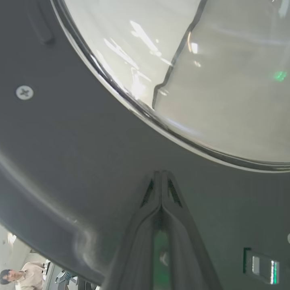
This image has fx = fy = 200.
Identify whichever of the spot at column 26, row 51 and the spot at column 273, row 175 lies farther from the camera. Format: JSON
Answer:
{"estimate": "spot at column 273, row 175"}
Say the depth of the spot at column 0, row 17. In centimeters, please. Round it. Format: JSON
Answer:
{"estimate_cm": 8}
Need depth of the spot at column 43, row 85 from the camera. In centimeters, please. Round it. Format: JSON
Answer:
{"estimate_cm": 8}
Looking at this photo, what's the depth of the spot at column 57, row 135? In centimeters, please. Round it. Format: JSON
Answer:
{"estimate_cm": 8}
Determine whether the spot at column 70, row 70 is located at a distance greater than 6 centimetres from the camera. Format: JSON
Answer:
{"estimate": true}
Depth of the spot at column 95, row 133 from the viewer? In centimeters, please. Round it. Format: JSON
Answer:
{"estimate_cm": 8}
